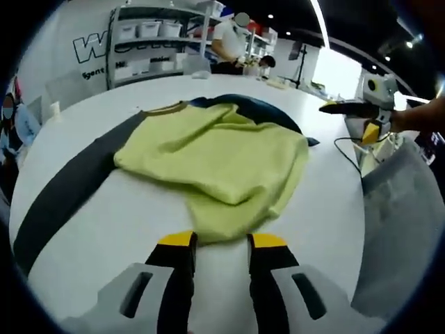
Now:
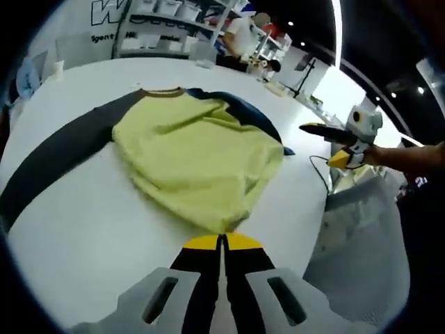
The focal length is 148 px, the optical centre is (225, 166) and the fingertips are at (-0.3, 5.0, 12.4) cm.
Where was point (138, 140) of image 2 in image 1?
[148, 162]
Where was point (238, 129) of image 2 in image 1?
[254, 129]
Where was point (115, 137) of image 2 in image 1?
[121, 163]
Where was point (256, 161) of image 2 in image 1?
[282, 158]
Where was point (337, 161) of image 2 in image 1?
[370, 135]
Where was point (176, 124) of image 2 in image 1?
[187, 138]
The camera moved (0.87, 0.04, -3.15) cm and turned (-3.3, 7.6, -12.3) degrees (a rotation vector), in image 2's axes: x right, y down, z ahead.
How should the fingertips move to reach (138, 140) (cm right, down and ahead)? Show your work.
Match in image 1: (148, 162)
Lens distortion: too large to triangulate
Depth ~ 19.1 cm
Right of the camera ~ -12.9 cm
Down from the camera ~ -3.9 cm
Offset = (right, down, depth) - fingertips = (-12.9, -3.9, 19.1) - (-0.3, 5.0, 12.4) = (-12.6, -8.9, 6.7) cm
Between the fingers? no
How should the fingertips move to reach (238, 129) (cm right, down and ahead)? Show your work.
Match in image 1: (254, 129)
Lens distortion: small
Without the rotation = (254, 129) rotated by (3.3, -7.6, 12.3) degrees = (242, 126)
Shift in x = 242 - 238 = 4 px, too small to triangulate
Depth ~ 33.3 cm
Right of the camera ~ 3.1 cm
Down from the camera ~ -8.5 cm
Offset = (right, down, depth) - fingertips = (3.1, -8.5, 33.3) - (-0.3, 5.0, 12.4) = (3.4, -13.5, 20.9) cm
Between the fingers? no
